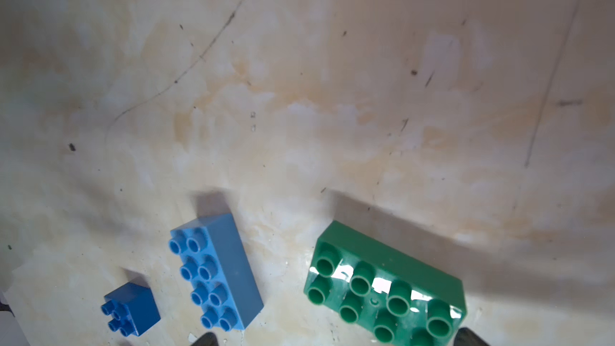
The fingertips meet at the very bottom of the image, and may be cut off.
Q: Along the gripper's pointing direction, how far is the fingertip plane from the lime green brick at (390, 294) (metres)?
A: 0.009
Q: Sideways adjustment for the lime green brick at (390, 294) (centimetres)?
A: 2.1 right
